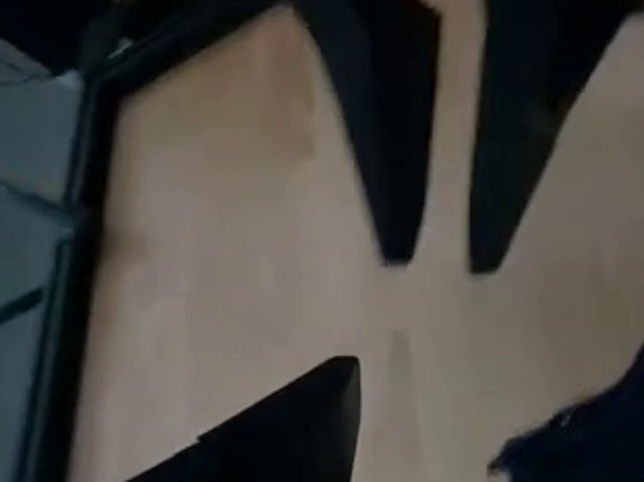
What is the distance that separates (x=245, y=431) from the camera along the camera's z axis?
78mm

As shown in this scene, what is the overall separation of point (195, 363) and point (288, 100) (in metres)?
0.159

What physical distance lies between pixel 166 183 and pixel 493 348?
0.263 metres

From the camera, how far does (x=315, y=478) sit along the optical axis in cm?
8.2

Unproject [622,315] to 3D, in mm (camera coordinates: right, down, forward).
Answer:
(111, 27, 232)

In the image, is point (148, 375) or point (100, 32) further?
point (100, 32)

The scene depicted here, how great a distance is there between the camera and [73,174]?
1.625 ft

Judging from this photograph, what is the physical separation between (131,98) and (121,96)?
0.013m

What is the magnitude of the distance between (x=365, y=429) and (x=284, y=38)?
26.1 centimetres

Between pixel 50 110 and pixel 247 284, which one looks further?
pixel 50 110

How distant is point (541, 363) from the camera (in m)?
0.245

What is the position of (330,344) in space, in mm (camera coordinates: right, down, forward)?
(5, 48, 314)

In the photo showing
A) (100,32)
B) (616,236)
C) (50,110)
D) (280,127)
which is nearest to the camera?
(616,236)

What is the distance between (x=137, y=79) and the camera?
0.522 m

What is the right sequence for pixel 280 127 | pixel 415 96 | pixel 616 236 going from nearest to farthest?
pixel 415 96, pixel 616 236, pixel 280 127

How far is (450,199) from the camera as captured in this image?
309 mm

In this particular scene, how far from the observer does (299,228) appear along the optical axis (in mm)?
358

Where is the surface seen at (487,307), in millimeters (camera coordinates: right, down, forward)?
(68, 27, 269)

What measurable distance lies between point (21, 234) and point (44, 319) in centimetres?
231.2

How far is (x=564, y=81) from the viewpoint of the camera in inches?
5.53

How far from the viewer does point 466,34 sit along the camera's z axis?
340 millimetres

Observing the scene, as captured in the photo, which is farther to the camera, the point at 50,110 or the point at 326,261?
the point at 50,110

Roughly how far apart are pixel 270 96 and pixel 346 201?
0.110 m
